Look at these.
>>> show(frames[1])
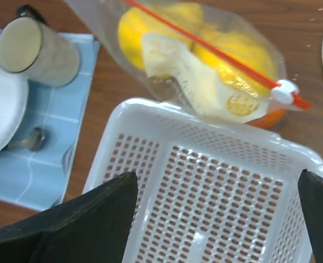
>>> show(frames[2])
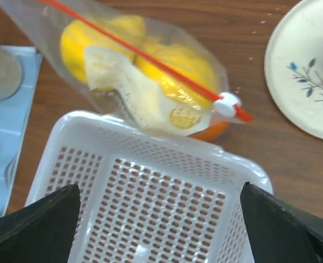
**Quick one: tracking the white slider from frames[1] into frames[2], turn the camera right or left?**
left

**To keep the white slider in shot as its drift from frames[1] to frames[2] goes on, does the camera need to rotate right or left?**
left

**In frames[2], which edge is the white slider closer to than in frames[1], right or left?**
left

